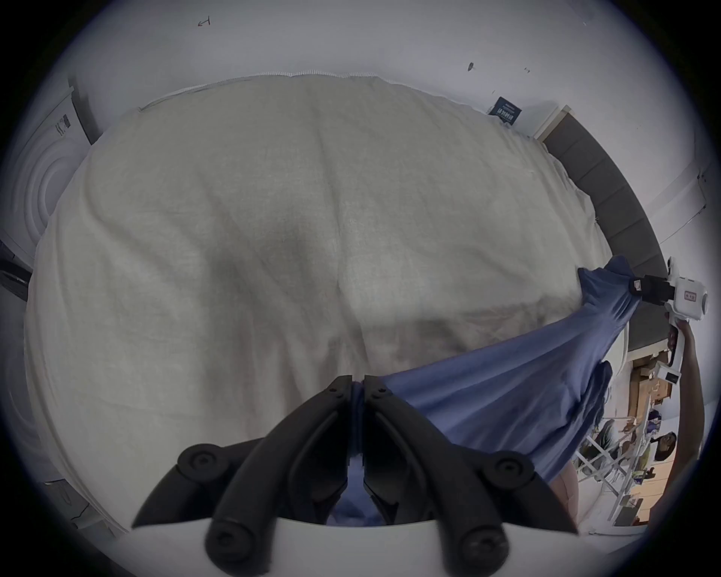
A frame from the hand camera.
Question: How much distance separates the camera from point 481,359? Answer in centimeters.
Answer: about 14.7 centimetres

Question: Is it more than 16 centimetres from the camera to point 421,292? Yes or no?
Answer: yes

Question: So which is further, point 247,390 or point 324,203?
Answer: point 324,203

